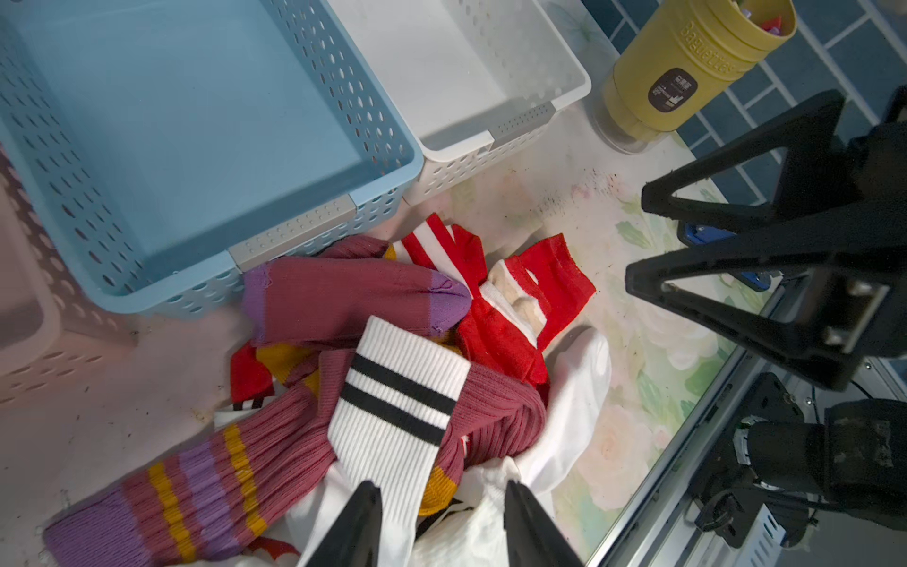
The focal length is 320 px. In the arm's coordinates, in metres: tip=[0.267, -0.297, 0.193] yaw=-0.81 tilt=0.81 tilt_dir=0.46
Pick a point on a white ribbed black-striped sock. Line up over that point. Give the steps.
White ribbed black-striped sock: at (407, 376)
Going straight down, the gripper lands at: (391, 443)
Error right in the image ≈ 0.007 m
Error up in the image ≈ 0.036 m
Image right, in the arm's axes = (cos(yaw), sin(yaw)) = (cos(-0.81), sin(-0.81)) = (0.689, -0.724)
Image up, in the arm's axes = (-sin(yaw), cos(yaw)) = (0.724, 0.689)
Move = error right · image right + error up · image up = 0.007 · (0.689, -0.724) + 0.036 · (0.724, 0.689) = (0.031, 0.020) m
New position = tip + move = (0.267, -0.297) + (0.031, 0.020) = (0.298, -0.277) m
Length of the move = √(0.031² + 0.020²) = 0.037 m
Lined up before the move (within 0.02 m)? 0.037 ≥ 0.02, so no
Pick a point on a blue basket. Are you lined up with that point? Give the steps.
Blue basket: at (209, 142)
Going straight down, the gripper lands at: (391, 443)
Error right in the image ≈ -0.155 m
Error up in the image ≈ 0.221 m
Image right, in the arm's axes = (cos(yaw), sin(yaw)) = (cos(-0.81), sin(-0.81)) = (0.689, -0.724)
Image up, in the arm's axes = (-sin(yaw), cos(yaw)) = (0.724, 0.689)
Move = error right · image right + error up · image up = -0.155 · (0.689, -0.724) + 0.221 · (0.724, 0.689) = (0.053, 0.264) m
New position = tip + move = (0.267, -0.297) + (0.053, 0.264) = (0.320, -0.033) m
Length of the move = √(0.053² + 0.264²) = 0.269 m
Lined up (within 0.02 m)? 0.269 ≥ 0.02, so no
